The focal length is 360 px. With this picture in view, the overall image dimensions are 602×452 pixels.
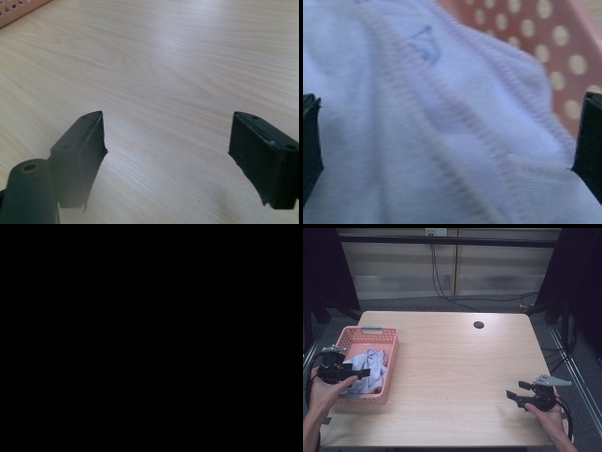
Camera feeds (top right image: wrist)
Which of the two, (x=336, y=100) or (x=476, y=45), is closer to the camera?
(x=336, y=100)

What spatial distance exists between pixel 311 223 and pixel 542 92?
114mm

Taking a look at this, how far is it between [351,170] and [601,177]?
0.218 ft

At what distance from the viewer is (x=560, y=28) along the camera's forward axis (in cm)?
16.2

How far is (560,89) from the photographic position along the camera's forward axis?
17.0 cm

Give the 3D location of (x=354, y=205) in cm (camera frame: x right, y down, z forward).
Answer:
(-2.8, 2.7, 10.1)

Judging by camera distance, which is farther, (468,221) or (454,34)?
(454,34)

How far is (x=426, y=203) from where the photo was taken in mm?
98

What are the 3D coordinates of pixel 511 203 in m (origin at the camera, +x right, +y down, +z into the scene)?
(0.017, 0.027, 0.108)

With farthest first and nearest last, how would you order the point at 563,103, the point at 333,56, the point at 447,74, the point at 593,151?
the point at 563,103, the point at 447,74, the point at 333,56, the point at 593,151

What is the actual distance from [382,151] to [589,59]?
0.324 ft

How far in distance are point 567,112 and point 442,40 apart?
0.066 m

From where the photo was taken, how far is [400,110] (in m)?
0.103

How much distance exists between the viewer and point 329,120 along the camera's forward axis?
0.337 ft

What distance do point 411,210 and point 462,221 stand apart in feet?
0.046

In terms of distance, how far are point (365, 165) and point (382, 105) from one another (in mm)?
18

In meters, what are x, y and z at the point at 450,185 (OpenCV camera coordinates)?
(-0.001, 0.020, 0.098)

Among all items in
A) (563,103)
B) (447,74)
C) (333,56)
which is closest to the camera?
(333,56)

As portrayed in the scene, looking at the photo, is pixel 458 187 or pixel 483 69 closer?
pixel 458 187

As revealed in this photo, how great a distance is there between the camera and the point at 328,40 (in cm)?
12.3

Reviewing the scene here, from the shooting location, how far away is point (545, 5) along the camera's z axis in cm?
16.6

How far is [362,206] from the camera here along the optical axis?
0.331 feet

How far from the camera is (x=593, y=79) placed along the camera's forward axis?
0.154 metres
